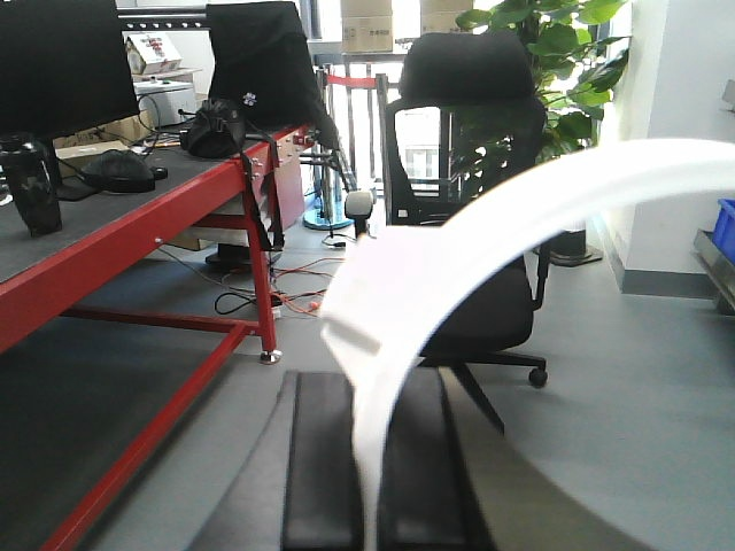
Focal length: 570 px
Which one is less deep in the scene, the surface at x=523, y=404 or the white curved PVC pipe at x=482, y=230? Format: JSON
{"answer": "white curved PVC pipe at x=482, y=230"}
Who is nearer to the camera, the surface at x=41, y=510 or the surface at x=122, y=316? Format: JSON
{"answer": "surface at x=41, y=510"}
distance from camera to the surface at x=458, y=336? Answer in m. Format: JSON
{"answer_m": 1.44}
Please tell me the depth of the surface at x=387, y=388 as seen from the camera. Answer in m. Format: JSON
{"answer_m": 0.09}
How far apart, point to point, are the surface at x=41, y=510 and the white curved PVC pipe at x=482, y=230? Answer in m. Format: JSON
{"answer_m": 1.79}
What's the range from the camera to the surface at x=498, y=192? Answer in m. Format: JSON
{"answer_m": 0.10}
